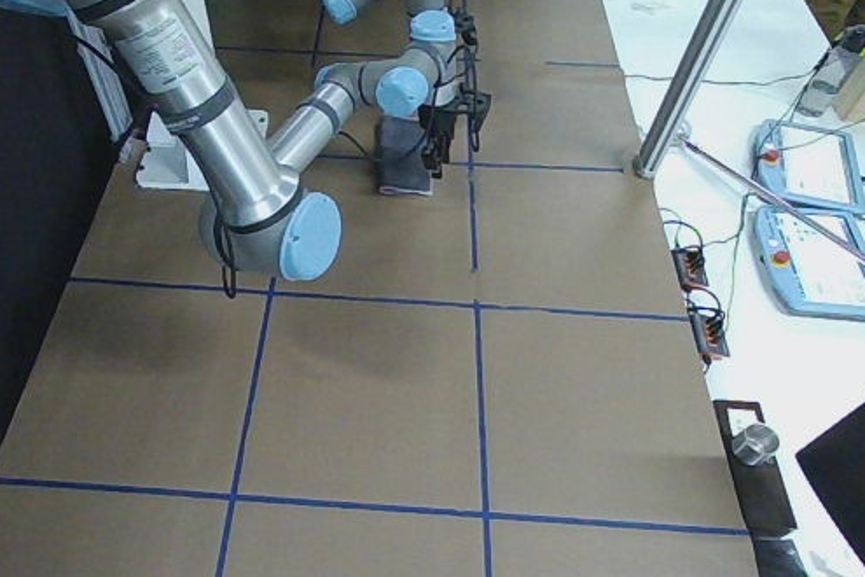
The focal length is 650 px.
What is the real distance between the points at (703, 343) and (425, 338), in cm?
56.2
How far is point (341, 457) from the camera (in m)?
1.062
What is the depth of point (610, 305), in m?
1.241
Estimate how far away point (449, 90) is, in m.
1.169
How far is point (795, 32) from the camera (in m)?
1.969
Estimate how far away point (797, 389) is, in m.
1.257
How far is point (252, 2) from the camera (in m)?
1.860
